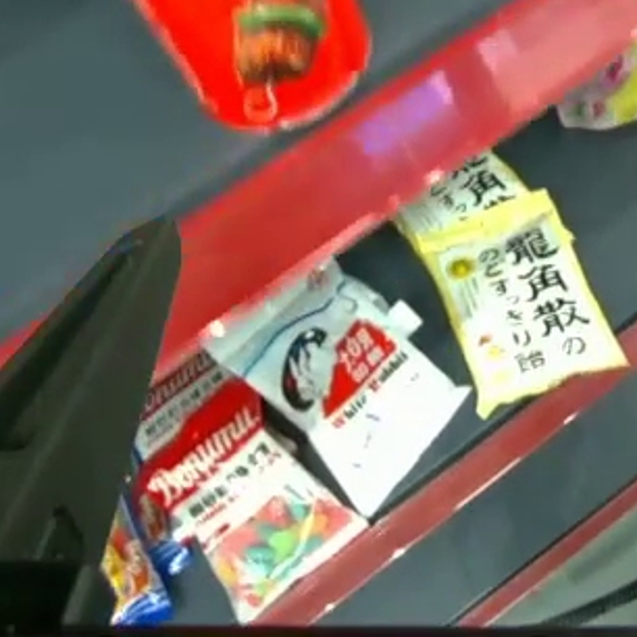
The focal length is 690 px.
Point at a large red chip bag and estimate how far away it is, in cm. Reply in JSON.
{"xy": [227, 494], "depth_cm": 57.5}
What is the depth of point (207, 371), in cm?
64.9
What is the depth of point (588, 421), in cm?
97.0
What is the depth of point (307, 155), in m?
0.229
